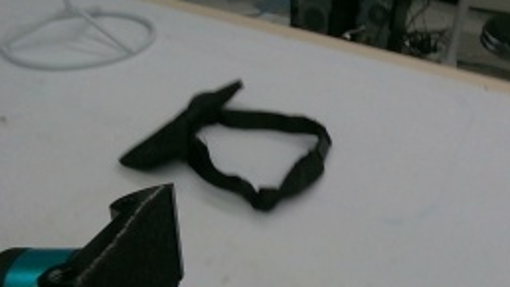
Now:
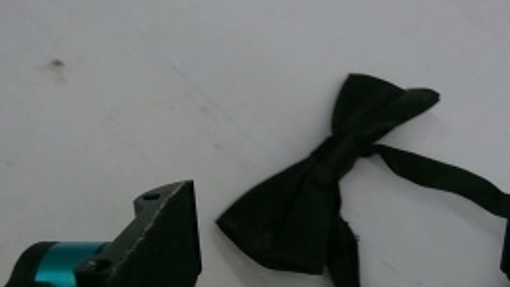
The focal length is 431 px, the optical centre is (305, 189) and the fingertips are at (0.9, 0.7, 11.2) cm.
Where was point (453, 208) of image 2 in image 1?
[269, 137]
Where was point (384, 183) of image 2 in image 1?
[225, 132]
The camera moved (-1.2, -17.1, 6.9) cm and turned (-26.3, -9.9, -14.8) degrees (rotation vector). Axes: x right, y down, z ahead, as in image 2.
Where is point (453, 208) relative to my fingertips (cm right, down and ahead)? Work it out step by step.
In image 1: (269, 137)
Lens distortion: small
Without the rotation = (269, 137) rotated by (26.3, 9.9, 14.8) degrees = (391, -90)
Disparity in y = -90 - 208 = -298 px
Pixels from centre = -90 - 189 = -279 px
Depth = (focal length × move down - pixels from centre × move ahead) / disparity = (431 × (-17.1) - (-279) × 6.9) / (-298) = (-7370.1 - (-1925.1)) / (-298) = -5445 / (-298) = 18.3 cm
Right of the camera = (x - centre x) × depth / focal length = (453 - 305) × 18.3 / 431 = 6.3 cm
Down from the camera = (y - centre y) × depth / focal length = (208 - 189) × 18.3 / 431 = 0.8 cm
Offset = (right, down, depth) - fingertips = (6.3, 0.8, 18.3) - (0.9, 0.7, 11.2) = (5.4, 0.1, 7.1) cm
Would closing now pinch that exact spot? no
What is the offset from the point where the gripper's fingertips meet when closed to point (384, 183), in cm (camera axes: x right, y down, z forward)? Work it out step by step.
In image 1: (225, 132)
Lens distortion: small
Without the rotation = (225, 132) rotated by (26.3, 9.9, 14.8) degrees = (342, -109)
Disparity in y = -109 - 183 = -292 px
Pixels from centre = -109 - 189 = -298 px
Depth = (focal length × move down - pixels from centre × move ahead) / disparity = (431 × (-17.1) - (-298) × 6.9) / (-292) = (-7370.1 - (-2056.2)) / (-292) = -5313.9 / (-292) = 18.2 cm
Right of the camera = (x - centre x) × depth / focal length = (384 - 305) × 18.2 / 431 = 3.3 cm
Down from the camera = (y - centre y) × depth / focal length = (183 - 189) × 18.2 / 431 = -0.3 cm
Offset = (right, down, depth) - fingertips = (3.3, -0.3, 18.2) - (0.9, 0.7, 11.2) = (2.4, -1.0, 7.0) cm
Would closing now pinch that exact spot? no
